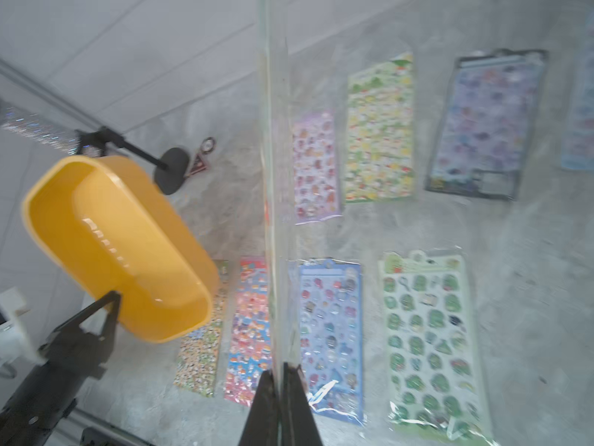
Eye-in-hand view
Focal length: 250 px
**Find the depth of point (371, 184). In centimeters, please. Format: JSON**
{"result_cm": 39.0}

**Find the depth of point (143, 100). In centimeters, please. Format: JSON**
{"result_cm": 66.6}

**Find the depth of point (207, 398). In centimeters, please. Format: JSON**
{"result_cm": 39.9}

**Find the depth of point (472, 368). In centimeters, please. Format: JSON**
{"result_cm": 28.3}

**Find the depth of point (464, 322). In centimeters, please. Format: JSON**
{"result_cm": 29.8}

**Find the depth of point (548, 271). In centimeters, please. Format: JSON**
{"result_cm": 28.4}

